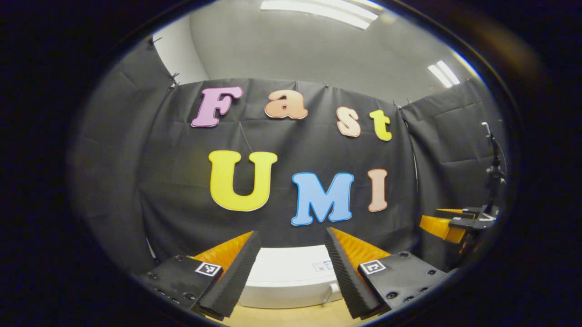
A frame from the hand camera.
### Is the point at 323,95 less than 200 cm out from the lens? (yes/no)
yes

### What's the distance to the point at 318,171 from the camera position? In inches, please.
The depth is 30.3 in.

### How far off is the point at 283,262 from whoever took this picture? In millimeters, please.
Its depth is about 441 mm.

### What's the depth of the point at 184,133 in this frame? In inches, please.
Close to 26.0 in.

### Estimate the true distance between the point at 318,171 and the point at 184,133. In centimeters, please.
That's roughly 81.6 cm.

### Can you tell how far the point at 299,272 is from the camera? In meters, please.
The camera is 0.371 m from the point at 299,272.

